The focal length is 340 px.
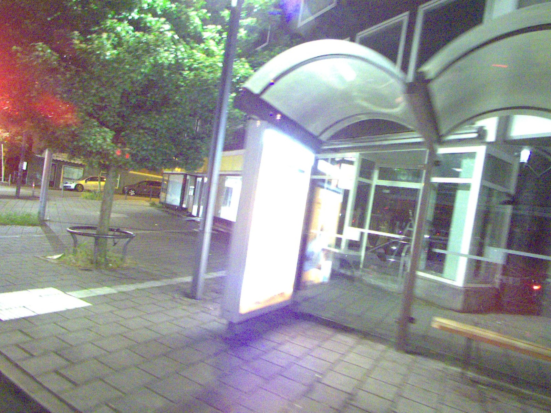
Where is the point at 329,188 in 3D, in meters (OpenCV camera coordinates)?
(1.55, -0.50, 9.84)

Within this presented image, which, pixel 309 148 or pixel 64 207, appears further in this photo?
pixel 64 207

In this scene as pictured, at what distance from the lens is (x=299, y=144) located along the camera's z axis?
4067 millimetres

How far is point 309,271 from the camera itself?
15.5 feet

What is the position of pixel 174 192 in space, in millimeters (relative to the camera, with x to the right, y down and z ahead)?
(-6795, -904, 22714)

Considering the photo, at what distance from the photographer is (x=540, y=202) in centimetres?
682

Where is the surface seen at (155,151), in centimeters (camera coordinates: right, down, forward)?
(-218, -95, 613)

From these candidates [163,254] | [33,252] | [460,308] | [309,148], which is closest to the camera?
[309,148]

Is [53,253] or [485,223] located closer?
[53,253]

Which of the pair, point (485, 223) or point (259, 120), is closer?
point (259, 120)

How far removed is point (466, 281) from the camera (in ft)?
20.9

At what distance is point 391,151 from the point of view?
26.4 feet

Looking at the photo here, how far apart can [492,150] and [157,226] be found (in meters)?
11.0

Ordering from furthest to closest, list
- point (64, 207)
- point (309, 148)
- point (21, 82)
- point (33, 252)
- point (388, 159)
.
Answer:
point (64, 207) > point (388, 159) > point (33, 252) > point (21, 82) > point (309, 148)

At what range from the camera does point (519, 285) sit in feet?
22.0

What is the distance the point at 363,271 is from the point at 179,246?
16.5 ft

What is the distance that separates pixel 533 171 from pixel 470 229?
5.94 ft

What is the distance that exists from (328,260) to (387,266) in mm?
2597

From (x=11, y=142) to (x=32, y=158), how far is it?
4.64 meters

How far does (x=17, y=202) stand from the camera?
1529 cm

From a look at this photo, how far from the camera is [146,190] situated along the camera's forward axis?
103 ft

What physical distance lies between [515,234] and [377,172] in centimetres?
339

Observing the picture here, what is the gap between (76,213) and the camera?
14131mm
